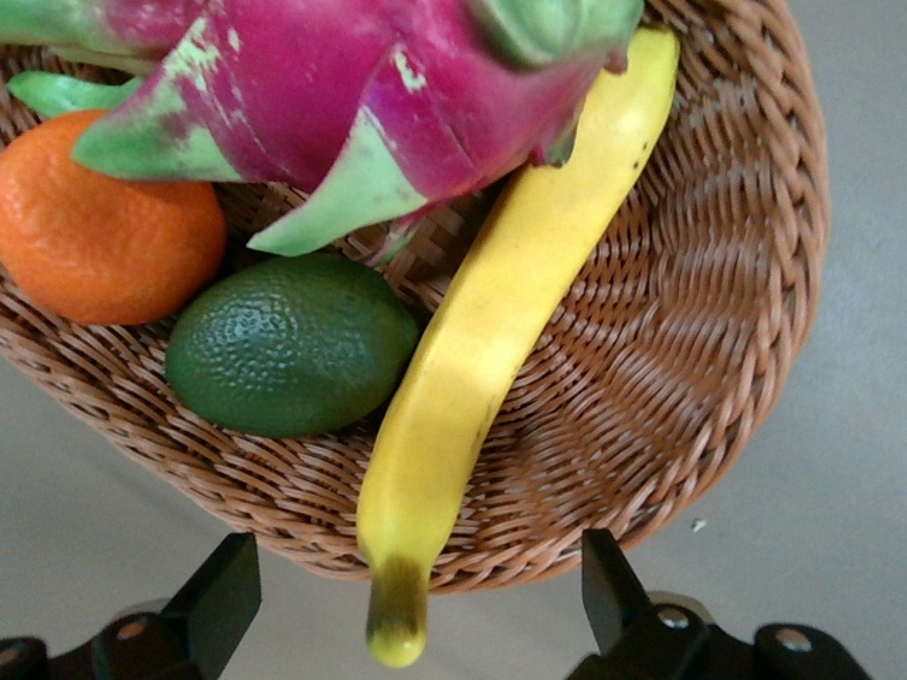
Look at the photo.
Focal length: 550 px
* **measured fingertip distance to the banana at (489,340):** 66 millimetres
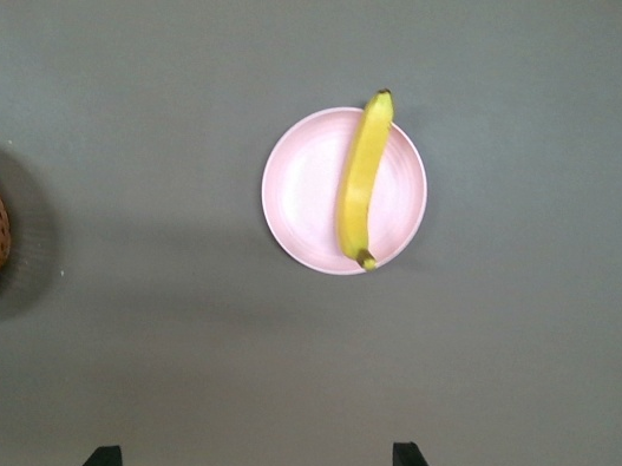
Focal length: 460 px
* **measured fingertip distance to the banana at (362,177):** 402 millimetres
